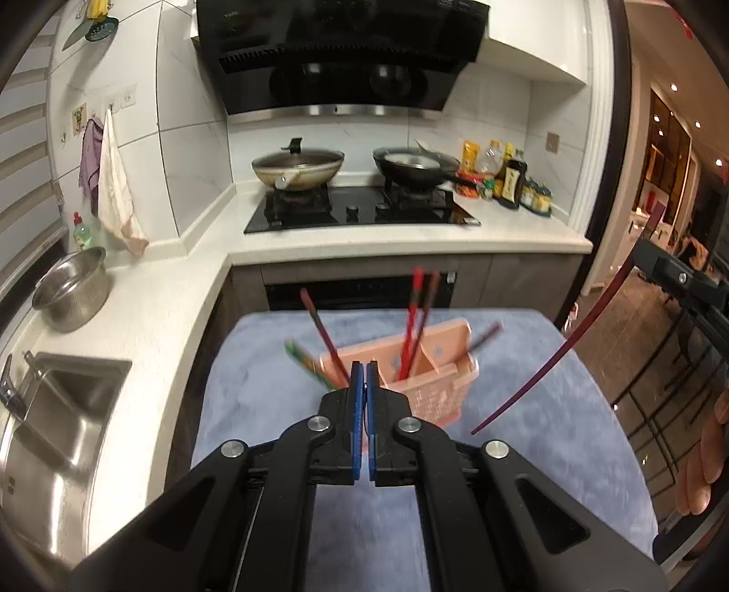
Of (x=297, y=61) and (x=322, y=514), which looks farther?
(x=297, y=61)

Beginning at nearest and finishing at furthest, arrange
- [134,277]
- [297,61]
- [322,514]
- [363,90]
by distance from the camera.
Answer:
[322,514] < [134,277] < [297,61] < [363,90]

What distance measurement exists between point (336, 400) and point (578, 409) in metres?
0.490

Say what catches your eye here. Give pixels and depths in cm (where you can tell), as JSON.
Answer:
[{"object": "steel bowl", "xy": [72, 287]}, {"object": "white L-shaped counter", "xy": [410, 237], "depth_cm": 76.5}, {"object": "blue-grey cloth", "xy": [255, 410], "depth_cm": 38.5}, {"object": "pink perforated utensil basket", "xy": [438, 377], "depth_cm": 27.7}, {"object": "sink", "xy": [59, 418]}]

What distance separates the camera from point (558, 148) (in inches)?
36.37

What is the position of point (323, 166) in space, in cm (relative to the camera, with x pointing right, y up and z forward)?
(-12.8, 40.5, 80.6)

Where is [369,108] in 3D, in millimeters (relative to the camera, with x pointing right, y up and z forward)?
(21, 755, 948)

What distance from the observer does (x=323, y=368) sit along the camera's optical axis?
297 millimetres

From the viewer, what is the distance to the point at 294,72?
742mm

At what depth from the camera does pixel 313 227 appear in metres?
0.800

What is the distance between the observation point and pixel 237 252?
684 millimetres

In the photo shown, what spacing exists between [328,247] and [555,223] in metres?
0.997

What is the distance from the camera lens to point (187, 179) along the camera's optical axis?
0.657 meters

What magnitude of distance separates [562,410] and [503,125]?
132.9 centimetres

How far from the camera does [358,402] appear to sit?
96mm

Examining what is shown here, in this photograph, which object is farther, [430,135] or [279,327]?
[430,135]

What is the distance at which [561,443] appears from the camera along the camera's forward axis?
12.22 inches

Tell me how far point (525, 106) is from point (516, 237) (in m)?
0.870
